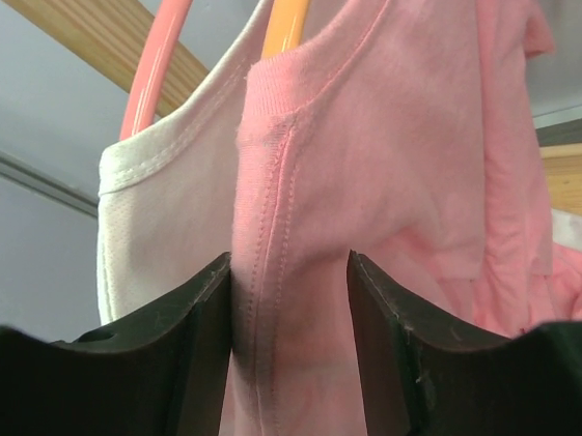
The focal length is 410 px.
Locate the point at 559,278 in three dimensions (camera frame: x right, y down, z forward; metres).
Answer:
(0.304, 0.068, 0.451)

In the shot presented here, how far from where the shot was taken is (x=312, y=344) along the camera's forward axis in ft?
0.458

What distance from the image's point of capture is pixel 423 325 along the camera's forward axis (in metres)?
0.080

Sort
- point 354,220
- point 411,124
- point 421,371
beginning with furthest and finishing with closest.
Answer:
point 411,124, point 354,220, point 421,371

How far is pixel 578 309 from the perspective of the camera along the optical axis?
1.343 ft

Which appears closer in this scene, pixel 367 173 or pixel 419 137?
pixel 367 173

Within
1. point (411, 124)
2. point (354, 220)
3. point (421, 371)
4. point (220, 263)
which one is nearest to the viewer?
point (421, 371)

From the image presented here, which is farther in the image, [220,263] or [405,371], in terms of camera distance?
[220,263]

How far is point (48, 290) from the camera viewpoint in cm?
72.4

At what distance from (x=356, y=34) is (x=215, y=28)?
1.189ft

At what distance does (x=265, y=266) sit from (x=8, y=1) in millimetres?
171

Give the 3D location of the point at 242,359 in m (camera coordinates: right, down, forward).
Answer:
(-0.015, 0.043, 0.125)

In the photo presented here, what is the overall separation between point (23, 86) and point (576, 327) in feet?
2.150

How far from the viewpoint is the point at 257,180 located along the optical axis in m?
0.117

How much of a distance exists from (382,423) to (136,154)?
10.0cm

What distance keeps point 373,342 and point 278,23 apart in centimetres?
9.5

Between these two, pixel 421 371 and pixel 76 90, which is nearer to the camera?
pixel 421 371

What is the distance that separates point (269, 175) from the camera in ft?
0.380

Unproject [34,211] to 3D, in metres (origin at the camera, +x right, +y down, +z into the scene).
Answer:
(-0.455, -0.011, 0.726)

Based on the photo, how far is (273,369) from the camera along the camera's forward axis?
127 millimetres

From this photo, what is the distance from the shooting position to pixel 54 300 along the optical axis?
0.730 meters

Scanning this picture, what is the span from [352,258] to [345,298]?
0.98 inches

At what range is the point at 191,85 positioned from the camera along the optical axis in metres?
0.262
